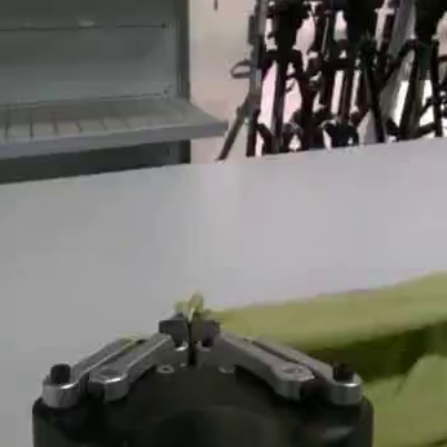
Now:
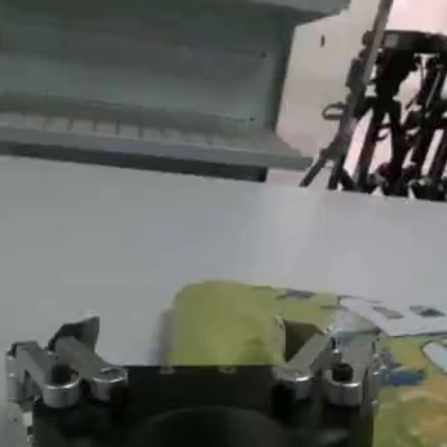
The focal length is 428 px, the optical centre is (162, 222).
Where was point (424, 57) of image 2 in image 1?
[313, 4]
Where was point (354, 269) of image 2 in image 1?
[273, 240]
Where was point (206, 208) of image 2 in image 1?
[127, 208]
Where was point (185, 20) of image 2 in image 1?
[76, 3]
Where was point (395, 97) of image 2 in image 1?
[294, 47]
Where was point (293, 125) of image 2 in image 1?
[206, 91]
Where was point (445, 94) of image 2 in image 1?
[338, 35]
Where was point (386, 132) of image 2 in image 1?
[293, 81]
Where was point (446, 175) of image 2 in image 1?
[353, 110]
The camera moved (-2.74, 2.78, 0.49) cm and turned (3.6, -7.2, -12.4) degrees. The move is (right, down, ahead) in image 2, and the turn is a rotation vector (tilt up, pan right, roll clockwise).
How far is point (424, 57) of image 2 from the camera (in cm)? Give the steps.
Match in image 1: (313, 4)
Lens distortion: small
Without the rotation = (313, 4) rotated by (-3.6, 7.2, 12.4) degrees = (414, 69)
Parallax in y = 69 − 57 = 12 px
Pixels from centre = 69 − 222 = -153 px
Depth = (focal length × move down − pixels from centre × move ahead) / parallax = (428 × 2.78 − (-153) × 0.49) / 12 = (1189.84 − (-74.97)) / 12 = 1264.81 / 12 = 105.4 cm
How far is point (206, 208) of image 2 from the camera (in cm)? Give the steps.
Match in image 1: (127, 208)
Lens distortion: small
Without the rotation = (127, 208) rotated by (-3.6, 7.2, 12.4) degrees = (181, 233)
Parallax in x = 181 − 206 = -25 px
Pixels from centre = 181 − 162 = 19 px
Depth = (focal length × move right − pixels from centre × move ahead) / parallax = (428 × (-2.74) − 19 × 0.49) / (-25) = (-1172.72 − 9.31) / (-25) = -1182.03 / (-25) = 47.3 cm
